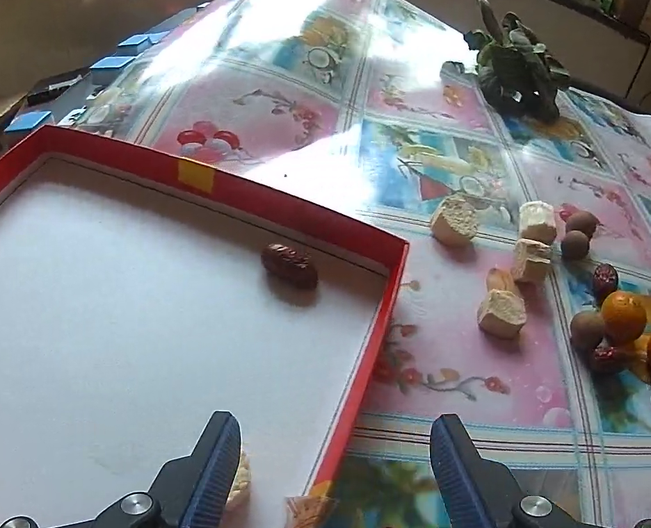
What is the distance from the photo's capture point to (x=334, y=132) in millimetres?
346

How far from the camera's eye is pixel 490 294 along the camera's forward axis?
0.220 metres

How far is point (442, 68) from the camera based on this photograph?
47.2cm

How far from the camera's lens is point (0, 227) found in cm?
21.5

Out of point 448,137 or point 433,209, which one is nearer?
point 433,209

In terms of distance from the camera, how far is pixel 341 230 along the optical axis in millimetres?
224

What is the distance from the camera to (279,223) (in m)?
0.236

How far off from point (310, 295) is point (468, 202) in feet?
0.492

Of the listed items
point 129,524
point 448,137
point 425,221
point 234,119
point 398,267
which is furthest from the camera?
point 448,137

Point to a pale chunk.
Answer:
(238, 480)

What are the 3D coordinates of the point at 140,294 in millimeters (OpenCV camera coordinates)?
(-92, 13, 200)

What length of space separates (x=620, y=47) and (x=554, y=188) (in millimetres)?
1274

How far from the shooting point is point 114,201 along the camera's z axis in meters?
0.241

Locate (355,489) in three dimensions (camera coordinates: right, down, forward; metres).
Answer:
(0.012, 0.092, 0.158)

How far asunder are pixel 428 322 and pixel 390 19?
1.414ft

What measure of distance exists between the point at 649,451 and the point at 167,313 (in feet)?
0.900

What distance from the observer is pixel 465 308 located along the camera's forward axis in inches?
9.12

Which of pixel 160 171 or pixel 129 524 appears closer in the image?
pixel 129 524
